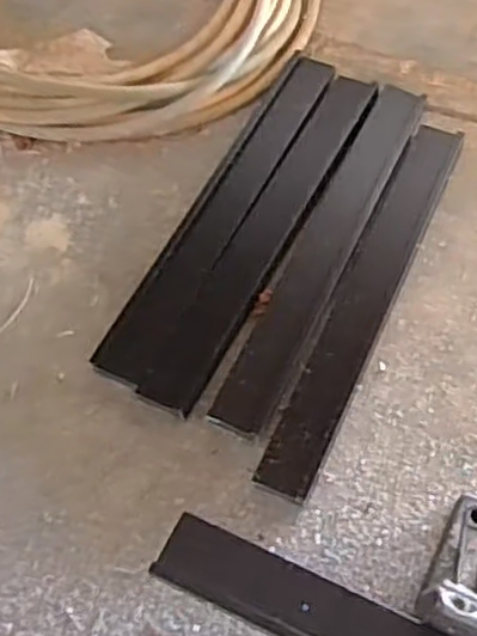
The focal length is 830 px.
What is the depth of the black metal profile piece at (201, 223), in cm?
76.4
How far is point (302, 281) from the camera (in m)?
0.73
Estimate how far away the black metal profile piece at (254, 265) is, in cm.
75.1
